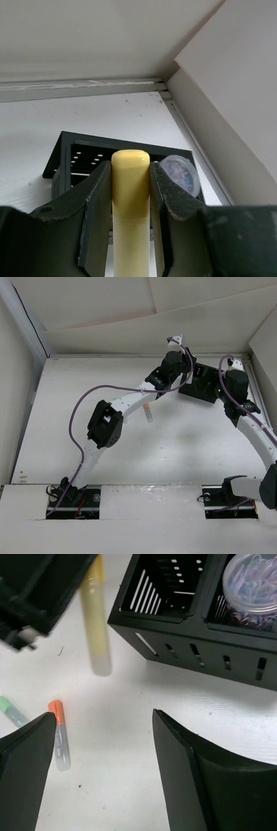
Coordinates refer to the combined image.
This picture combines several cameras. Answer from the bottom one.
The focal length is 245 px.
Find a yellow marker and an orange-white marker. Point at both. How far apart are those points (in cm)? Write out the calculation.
Yellow marker: pixel (97, 627), depth ≈ 19.3 cm
Orange-white marker: pixel (60, 733), depth ≈ 41.3 cm
Difference across the image ≈ 14.9 cm
Depth difference = 41.3 - 19.3 = 22.0 cm
Total distance = √(difference across the image² + depth difference²) = √(14.9² + 22.0²) = 26.6 cm
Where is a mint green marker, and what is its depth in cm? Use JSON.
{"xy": [10, 710], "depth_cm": 48.1}
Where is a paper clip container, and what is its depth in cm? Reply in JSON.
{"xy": [266, 568], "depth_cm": 19.6}
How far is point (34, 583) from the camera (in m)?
0.148
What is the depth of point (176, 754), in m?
0.095
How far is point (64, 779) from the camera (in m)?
0.400
